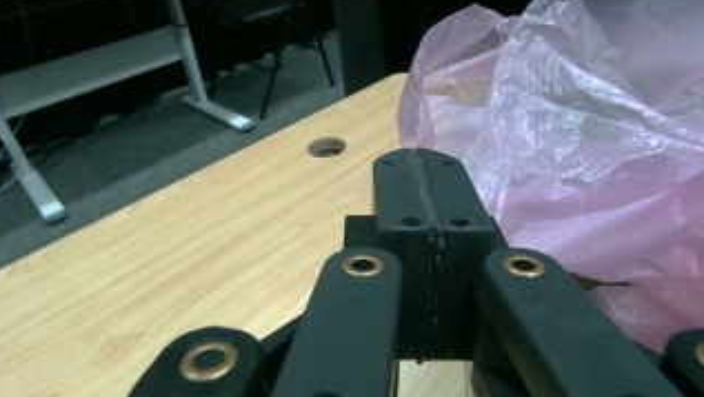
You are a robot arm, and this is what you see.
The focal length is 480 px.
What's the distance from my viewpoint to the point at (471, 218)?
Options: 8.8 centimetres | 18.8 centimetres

8.8 centimetres

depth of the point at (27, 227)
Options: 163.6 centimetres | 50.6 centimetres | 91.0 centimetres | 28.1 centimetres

163.6 centimetres

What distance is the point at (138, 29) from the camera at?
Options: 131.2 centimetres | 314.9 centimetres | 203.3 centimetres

203.3 centimetres

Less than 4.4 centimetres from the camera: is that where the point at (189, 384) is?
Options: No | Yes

No

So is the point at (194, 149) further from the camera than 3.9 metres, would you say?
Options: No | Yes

No

